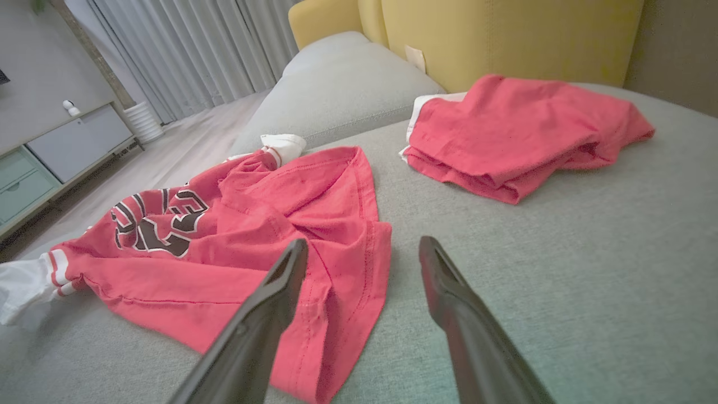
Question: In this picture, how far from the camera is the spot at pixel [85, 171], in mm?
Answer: 2037 millimeters

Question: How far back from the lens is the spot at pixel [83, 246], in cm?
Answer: 29.2 centimeters

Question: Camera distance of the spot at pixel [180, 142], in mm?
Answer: 2495 millimeters

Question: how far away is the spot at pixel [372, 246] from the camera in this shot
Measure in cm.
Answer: 18.5 centimeters

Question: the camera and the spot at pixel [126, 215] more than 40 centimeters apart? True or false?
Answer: False

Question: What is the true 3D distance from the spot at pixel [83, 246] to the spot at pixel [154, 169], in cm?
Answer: 219.1 centimeters

